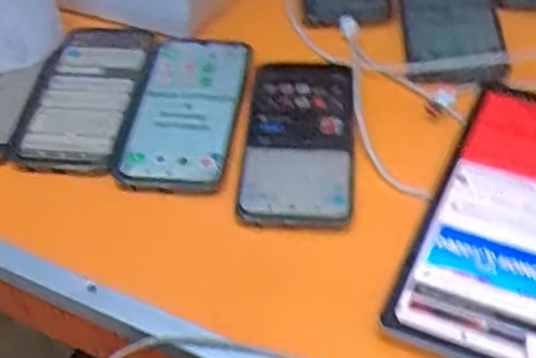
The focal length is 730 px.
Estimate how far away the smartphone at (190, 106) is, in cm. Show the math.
Opposite edges: (199, 40), (160, 190)
Physical size parallel to the image plane ≈ 11.9 cm
Size in pixels = √((199 − 160)² + (190 − 40)²) = 155 px
Depth = focal length × physical size ÷ size in pixels = 730 × 11.9 ÷ 155 = 56.0 cm
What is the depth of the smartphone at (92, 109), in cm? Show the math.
Opposite edges: (109, 29), (55, 171)
Physical size parallel to the image plane ≈ 12.1 cm
Size in pixels = √((109 − 55)² + (171 − 29)²) = 152 px
Depth = focal length × physical size ÷ size in pixels = 730 × 12.1 ÷ 152 = 58.1 cm
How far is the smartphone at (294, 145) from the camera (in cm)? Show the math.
Opposite edges: (294, 64), (294, 227)
Physical size parallel to the image plane ≈ 11.9 cm
Size in pixels = 227 − 64 = 163 px
Depth = focal length × physical size ÷ size in pixels = 730 × 11.9 ÷ 163 = 53.3 cm
